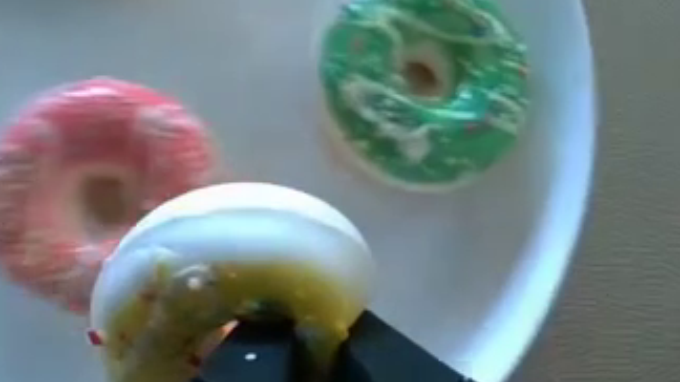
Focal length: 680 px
- For the surface at column 620, row 376 and the surface at column 181, row 338, how much farther from the camera is the first, in cm?
= 6.0
- Hey, which is nearer the camera, the surface at column 145, row 280 or the surface at column 15, row 89?
= surface at column 145, row 280
- distance from camera to the surface at column 177, row 259, in cm?
= 8.9
- For this image, determine the depth of the surface at column 160, row 284. [cm]
= 8.9
- Depth of the surface at column 408, row 24 from the viewer, in cm?
= 13.3
- Please give distance of the surface at column 177, row 259 from the surface at column 15, row 89. [cm]
= 6.7
